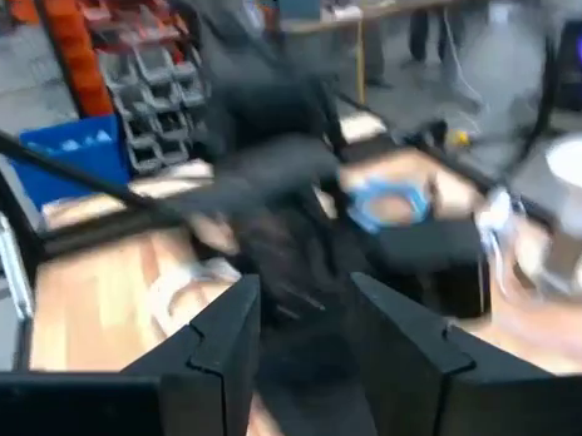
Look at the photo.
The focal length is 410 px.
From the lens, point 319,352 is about 16 centimeters away.
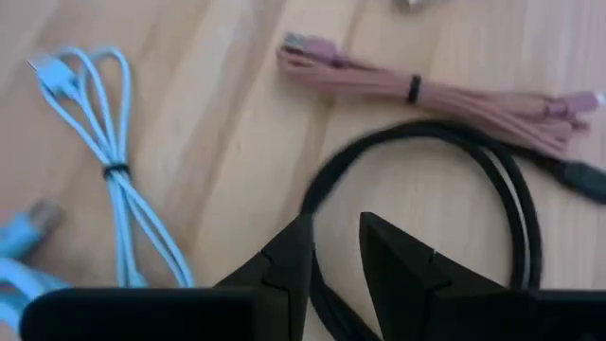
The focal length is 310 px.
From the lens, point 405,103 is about 16 centimeters away.
